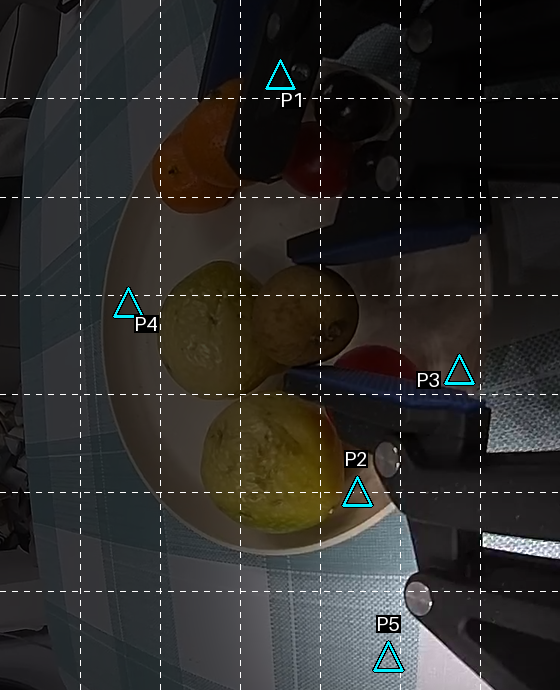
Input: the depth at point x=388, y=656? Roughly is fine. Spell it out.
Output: one hundred forty-seven millimetres
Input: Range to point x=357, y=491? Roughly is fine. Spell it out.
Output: one hundred fifty-five millimetres
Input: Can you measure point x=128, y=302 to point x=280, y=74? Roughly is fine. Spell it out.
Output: one hundred sixty-three millimetres
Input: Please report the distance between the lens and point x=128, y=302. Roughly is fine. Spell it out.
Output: two hundred thirty-seven millimetres
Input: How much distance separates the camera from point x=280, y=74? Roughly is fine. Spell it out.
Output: one hundred three millimetres
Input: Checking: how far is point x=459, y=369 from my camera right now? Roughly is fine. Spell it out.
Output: one hundred thirty-eight millimetres
